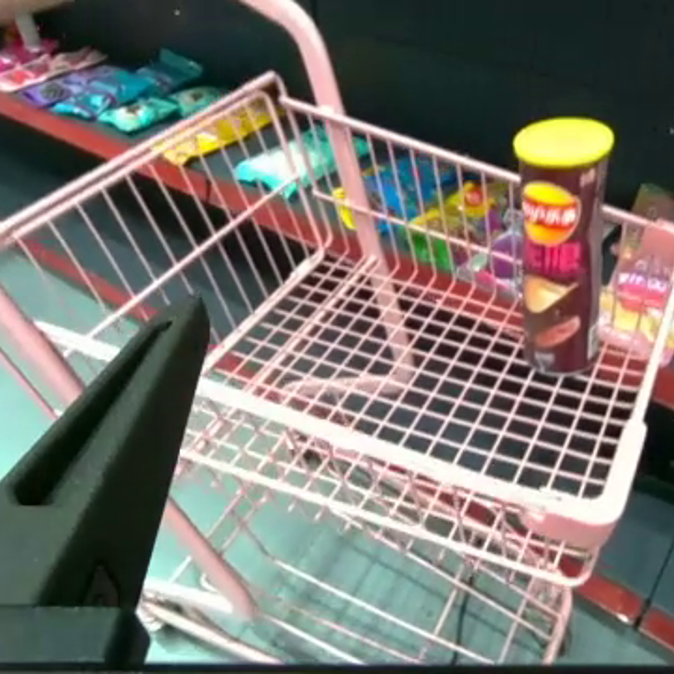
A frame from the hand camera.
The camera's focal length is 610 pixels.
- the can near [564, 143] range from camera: 43.2 centimeters
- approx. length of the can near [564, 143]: 20.9 centimeters
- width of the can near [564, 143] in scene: 5.9 centimeters
